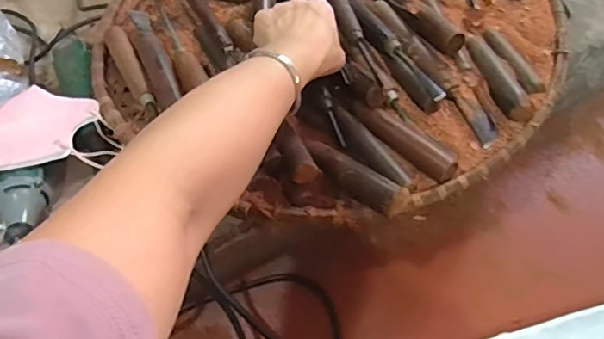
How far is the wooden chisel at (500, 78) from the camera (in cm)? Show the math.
Endpoints: (469, 34), (527, 122)
Actual size ≈ 10.2 cm
Apparent size = sqrt((527 - 469)^2 + (122 - 34)^2) = 105 px
Focal length ≈ 530 px
Depth = focal length * actual size / apparent size = 530 * 10.2 / 105 = 51.5 cm
